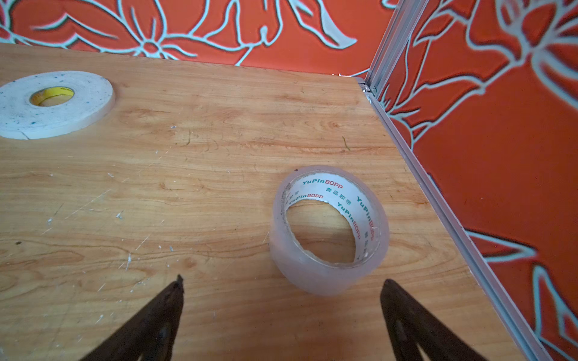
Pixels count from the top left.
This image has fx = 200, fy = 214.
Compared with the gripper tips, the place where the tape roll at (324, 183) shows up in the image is higher.
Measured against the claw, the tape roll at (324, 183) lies right.
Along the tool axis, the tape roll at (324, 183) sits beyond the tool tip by 0.11 m.
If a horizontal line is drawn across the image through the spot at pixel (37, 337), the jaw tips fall above it.
